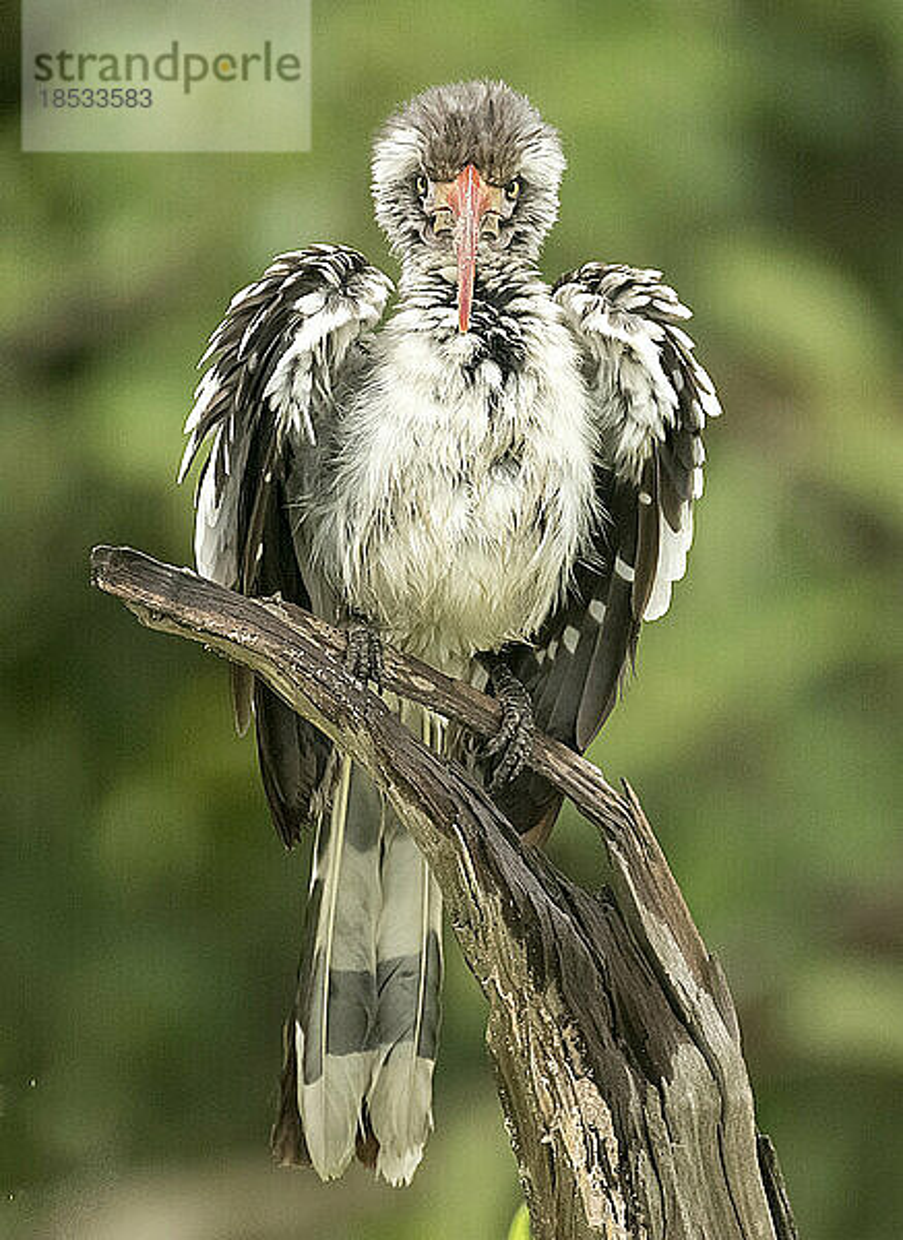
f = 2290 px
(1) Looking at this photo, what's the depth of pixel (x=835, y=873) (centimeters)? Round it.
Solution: around 93cm
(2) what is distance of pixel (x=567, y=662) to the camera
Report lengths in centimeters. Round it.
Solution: around 81cm
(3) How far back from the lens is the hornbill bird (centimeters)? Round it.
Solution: around 74cm
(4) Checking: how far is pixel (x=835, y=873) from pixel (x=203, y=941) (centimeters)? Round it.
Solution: around 26cm
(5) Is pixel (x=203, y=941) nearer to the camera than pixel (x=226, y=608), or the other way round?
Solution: pixel (x=226, y=608)
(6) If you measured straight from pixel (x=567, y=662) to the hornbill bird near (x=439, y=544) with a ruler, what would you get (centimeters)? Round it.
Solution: around 9cm
